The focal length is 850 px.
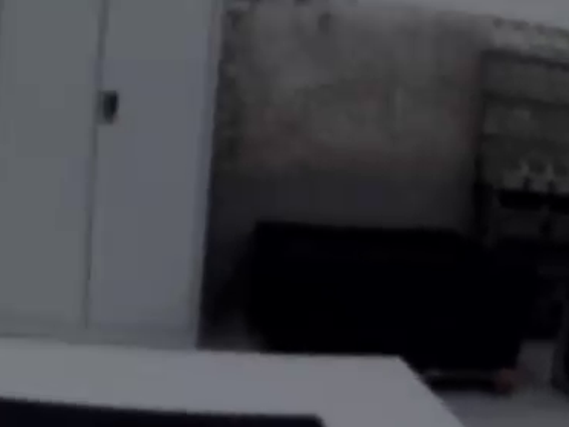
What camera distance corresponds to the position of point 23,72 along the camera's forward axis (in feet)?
10.108

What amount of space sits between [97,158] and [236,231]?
86.0cm

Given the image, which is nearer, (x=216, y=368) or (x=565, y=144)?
(x=216, y=368)

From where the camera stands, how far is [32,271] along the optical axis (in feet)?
10.659

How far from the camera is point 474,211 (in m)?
3.892

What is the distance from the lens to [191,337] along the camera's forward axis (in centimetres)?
331.7

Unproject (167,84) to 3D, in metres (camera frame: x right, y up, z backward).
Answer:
(-0.440, 0.485, -3.149)

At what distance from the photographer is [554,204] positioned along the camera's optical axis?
375.9 centimetres

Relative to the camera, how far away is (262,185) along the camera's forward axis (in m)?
3.785

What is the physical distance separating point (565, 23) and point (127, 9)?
203.3cm

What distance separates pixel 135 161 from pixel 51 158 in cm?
33.2

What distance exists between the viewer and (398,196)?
3.848 meters

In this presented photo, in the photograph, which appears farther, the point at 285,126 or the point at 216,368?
the point at 285,126

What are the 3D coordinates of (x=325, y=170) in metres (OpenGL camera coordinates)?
(0.181, 0.191, -3.796)

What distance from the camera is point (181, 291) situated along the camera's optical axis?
334.7cm

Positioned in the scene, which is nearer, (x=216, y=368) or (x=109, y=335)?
(x=216, y=368)

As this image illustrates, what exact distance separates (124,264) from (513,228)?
1.749m

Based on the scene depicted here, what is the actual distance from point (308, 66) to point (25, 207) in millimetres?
1377

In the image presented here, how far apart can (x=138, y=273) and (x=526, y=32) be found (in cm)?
207.0

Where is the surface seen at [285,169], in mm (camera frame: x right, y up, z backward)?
(3, 197, -3781)

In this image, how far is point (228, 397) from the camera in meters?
0.977
